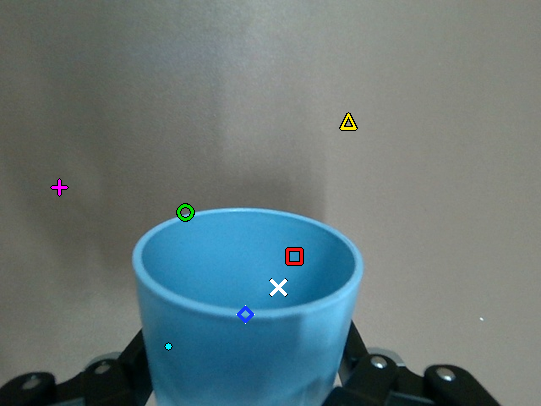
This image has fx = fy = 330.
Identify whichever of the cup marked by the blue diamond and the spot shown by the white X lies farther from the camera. spot shown by the white X
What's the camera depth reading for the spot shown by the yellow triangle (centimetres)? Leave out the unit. 17.9
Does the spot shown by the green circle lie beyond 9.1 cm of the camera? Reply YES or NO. YES
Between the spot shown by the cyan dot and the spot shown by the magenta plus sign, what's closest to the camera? spot shown by the cyan dot
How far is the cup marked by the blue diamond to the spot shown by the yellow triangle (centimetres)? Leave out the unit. 12.8
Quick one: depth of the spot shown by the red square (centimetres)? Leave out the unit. 14.9
